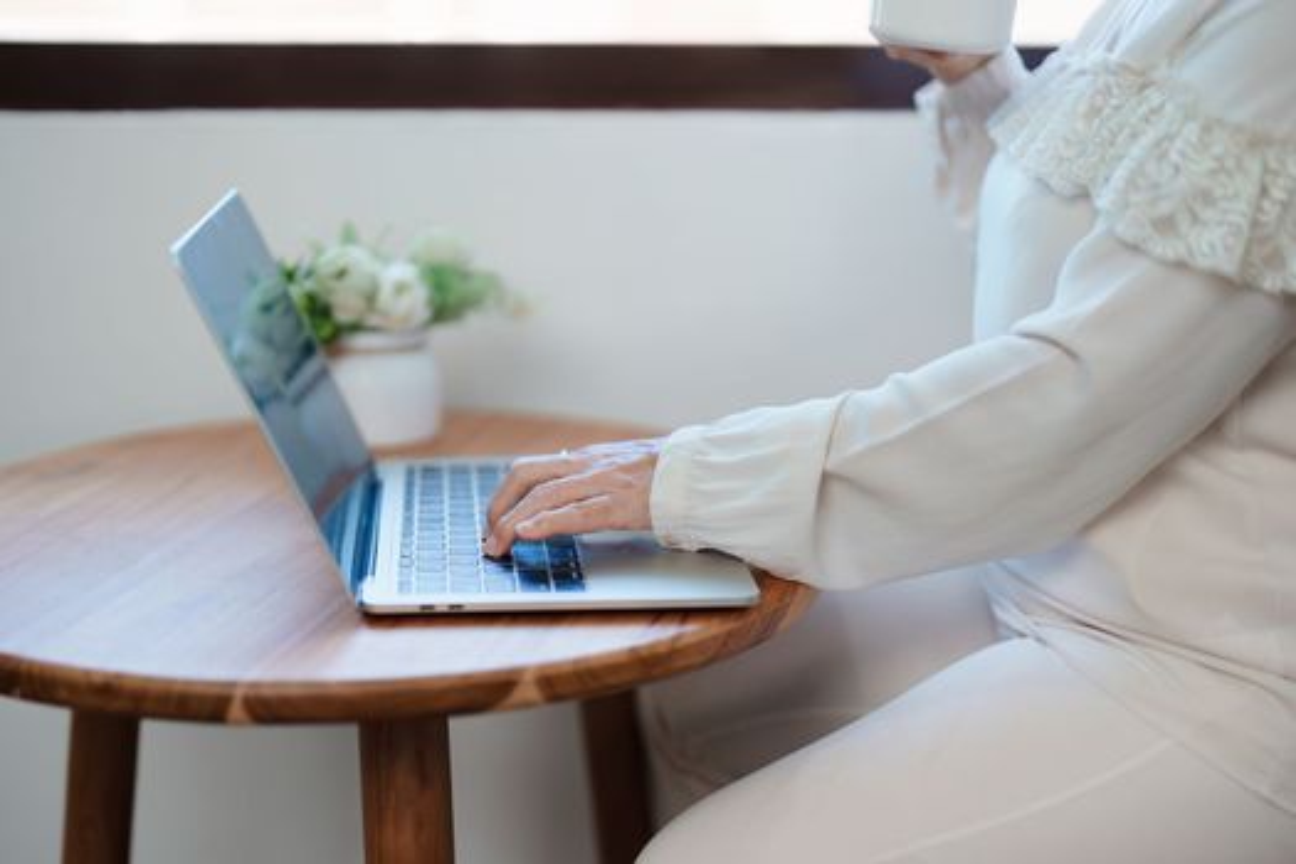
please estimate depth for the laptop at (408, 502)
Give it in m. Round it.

approx. 1.40 meters

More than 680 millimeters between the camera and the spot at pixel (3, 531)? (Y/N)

Y

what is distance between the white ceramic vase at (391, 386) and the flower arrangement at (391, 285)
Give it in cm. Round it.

approx. 7 centimeters

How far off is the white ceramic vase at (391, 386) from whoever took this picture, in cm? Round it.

approx. 153 centimeters

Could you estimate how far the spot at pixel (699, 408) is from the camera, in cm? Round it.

approx. 170 centimeters

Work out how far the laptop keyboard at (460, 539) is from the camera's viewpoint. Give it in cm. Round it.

approx. 132 centimeters

